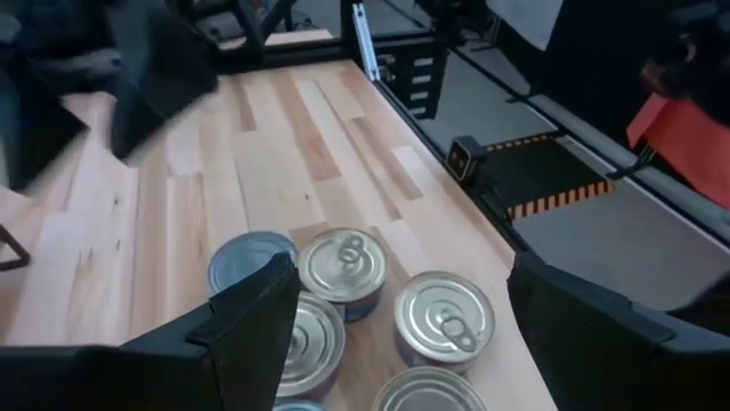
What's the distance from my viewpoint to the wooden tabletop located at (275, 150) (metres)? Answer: 0.544 m
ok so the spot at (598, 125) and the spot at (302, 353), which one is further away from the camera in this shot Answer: the spot at (598, 125)
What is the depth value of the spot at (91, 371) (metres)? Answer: 0.037 m
